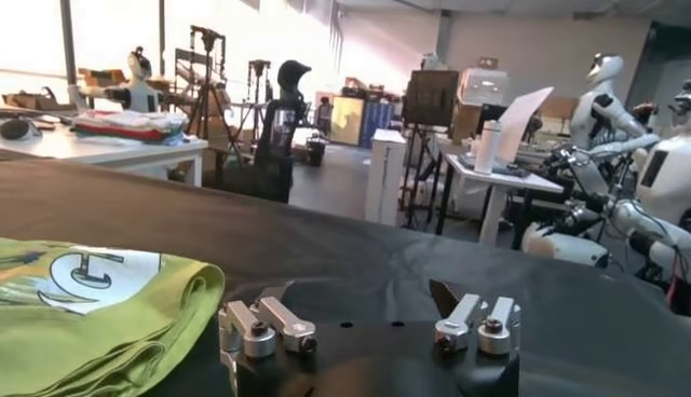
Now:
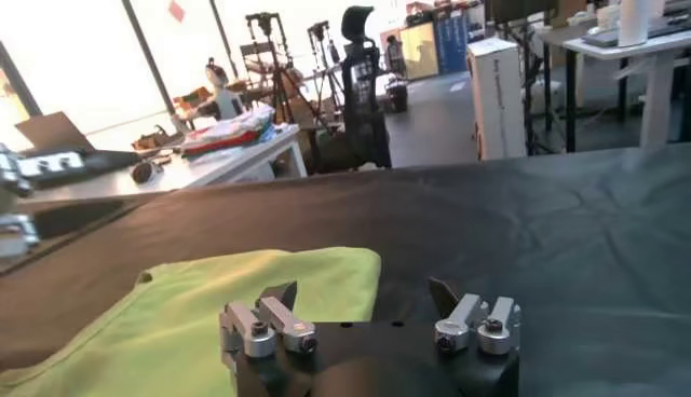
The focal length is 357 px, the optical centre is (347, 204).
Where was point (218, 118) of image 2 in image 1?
[126, 106]
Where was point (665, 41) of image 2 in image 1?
[501, 178]
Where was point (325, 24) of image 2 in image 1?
[267, 63]
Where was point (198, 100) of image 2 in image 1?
[108, 81]
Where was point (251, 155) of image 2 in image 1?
[148, 153]
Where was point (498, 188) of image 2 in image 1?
[342, 237]
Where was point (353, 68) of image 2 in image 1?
[282, 112]
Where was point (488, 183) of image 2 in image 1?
[337, 232]
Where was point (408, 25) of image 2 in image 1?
[343, 94]
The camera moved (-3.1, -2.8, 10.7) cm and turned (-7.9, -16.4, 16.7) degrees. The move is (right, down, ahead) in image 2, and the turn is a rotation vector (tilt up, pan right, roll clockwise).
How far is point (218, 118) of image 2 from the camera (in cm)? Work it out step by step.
In image 1: (126, 106)
Lens distortion: small
With the camera's turn undone = (126, 106) rotated by (7.9, 16.4, -16.7) degrees = (220, 116)
Shift in x = 220 - 218 = 2 px, too small to triangulate
Estimated depth ≈ 294.3 cm
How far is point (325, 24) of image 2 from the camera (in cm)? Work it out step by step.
In image 1: (267, 63)
Lens distortion: small
With the camera's turn undone = (267, 63) rotated by (7.9, 16.4, -16.7) degrees = (323, 25)
Shift in x = 323 - 325 = -2 px, too small to triangulate
Estimated depth ≈ 352.6 cm
